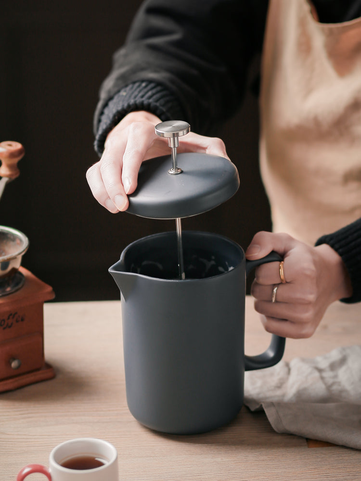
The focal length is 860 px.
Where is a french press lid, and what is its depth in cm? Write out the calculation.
Pixel: (181, 180)
Edge pixels: (128, 195), (234, 166)
Size in the image = sqrt((234 - 128)**2 + (195 - 166)**2) = 110 px
True size ~ 9.3 cm
Distance = focal length * true size / size in the image = 860 * 9.3 / 110 = 72.7 cm
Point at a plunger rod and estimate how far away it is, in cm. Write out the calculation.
Pixel: (180, 249)
Edge pixels: (177, 217), (182, 280)
Size in the image = sqrt((182 - 177)**2 + (280 - 217)**2) = 63 px
True size ~ 6.0 cm
Distance = focal length * true size / size in the image = 860 * 6.0 / 63 = 81.9 cm
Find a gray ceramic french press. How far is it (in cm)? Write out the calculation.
Pixel: (186, 299)
Edge pixels: (176, 121), (188, 434)
Size in the image = sqrt((188 - 176)**2 + (434 - 121)**2) = 313 px
True size ~ 28.2 cm
Distance = focal length * true size / size in the image = 860 * 28.2 / 313 = 77.5 cm
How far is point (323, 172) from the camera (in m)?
1.177
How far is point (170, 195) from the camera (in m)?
0.711
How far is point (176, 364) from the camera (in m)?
0.771
